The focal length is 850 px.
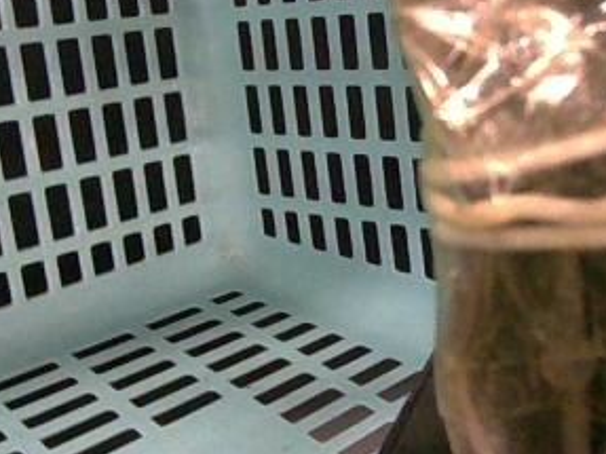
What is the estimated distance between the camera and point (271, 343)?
0.334 metres

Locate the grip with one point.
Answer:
[556,34]

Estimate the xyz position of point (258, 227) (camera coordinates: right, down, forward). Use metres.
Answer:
(-0.017, -0.001, 0.358)

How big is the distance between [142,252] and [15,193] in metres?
0.052

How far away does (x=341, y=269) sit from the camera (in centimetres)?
33.7

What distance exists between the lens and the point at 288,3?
0.316 m

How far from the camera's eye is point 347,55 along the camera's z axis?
0.981 ft

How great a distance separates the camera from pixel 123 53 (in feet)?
1.101

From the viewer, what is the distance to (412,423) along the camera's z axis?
0.249 ft

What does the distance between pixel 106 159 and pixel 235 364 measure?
0.302 ft

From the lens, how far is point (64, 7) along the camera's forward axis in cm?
32.2

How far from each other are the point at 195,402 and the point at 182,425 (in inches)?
0.56

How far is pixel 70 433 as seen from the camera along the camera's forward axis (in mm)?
292

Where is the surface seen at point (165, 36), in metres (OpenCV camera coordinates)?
(-0.054, -0.077, 0.346)

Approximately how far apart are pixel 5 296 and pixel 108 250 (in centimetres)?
4.0
